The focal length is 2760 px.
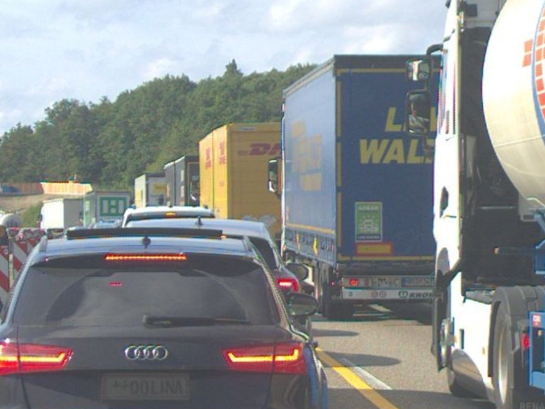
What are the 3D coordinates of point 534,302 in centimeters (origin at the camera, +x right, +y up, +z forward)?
(190, -71, 2004)

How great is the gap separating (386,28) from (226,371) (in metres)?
28.2

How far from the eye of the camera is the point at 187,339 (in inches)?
525

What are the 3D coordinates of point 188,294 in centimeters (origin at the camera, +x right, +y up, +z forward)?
(-41, -44, 1352)

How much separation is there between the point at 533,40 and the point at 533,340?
220 centimetres

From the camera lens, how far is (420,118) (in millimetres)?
41187

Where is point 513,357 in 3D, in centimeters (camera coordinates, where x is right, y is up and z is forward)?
(185, -117, 2133)

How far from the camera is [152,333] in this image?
523 inches

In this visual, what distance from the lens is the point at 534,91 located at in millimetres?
19604

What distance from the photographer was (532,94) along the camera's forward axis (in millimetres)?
19896

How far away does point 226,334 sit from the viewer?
43.6 ft

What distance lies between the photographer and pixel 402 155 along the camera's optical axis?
1622 inches

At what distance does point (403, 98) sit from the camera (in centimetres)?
4120

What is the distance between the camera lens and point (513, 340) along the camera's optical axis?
21261 mm
